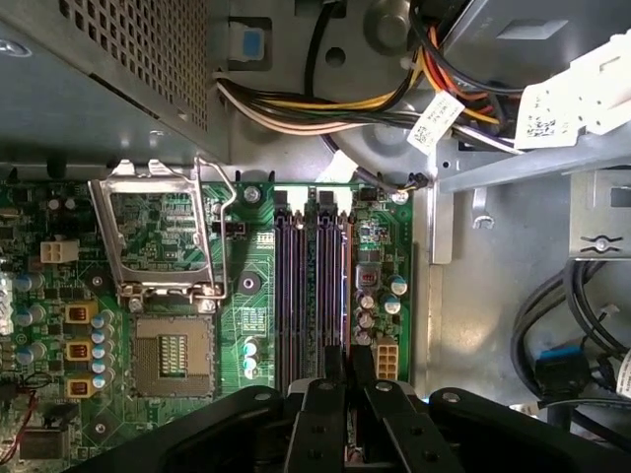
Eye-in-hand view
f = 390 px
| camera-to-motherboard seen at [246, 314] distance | 19 centimetres. |
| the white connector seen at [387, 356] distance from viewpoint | 18 centimetres. |
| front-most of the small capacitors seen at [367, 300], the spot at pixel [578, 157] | The spot at pixel [578, 157]. |
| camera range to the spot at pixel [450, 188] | 18 centimetres. |
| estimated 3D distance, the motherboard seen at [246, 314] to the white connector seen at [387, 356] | 7 centimetres. |
